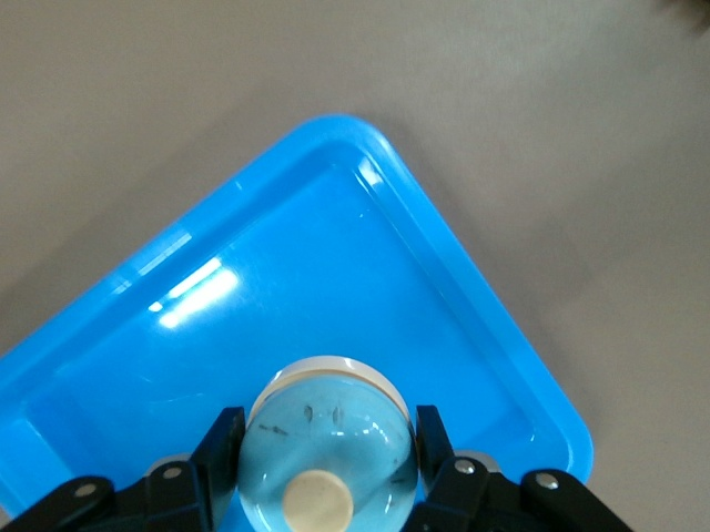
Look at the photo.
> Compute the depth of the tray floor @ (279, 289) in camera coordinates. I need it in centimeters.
The distance from the camera to the tray floor @ (279, 289) comes out to 27.1 cm.
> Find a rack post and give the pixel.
This image doesn't seem to have a rack post in it.
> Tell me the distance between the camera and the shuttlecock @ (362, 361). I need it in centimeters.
This photo doesn't show any shuttlecock.
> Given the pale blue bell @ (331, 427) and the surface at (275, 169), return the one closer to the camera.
Of the pale blue bell @ (331, 427) and the surface at (275, 169), nearest the camera position is the pale blue bell @ (331, 427).
